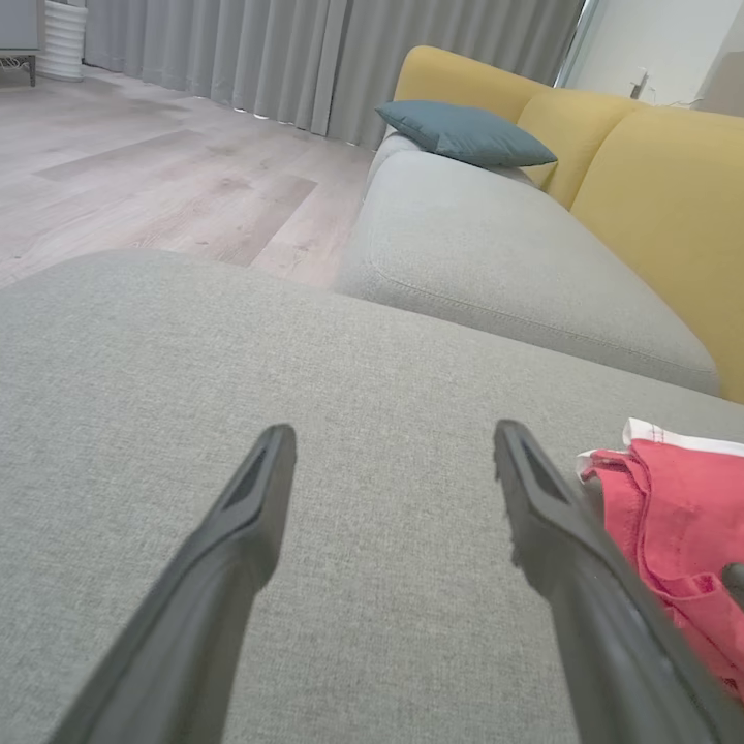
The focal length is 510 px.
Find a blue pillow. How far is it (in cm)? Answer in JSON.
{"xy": [462, 132], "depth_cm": 159.3}
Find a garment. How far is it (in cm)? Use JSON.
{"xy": [715, 502], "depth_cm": 23.0}
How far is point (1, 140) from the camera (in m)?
1.647
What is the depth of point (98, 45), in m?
3.238
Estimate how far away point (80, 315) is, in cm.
33.4
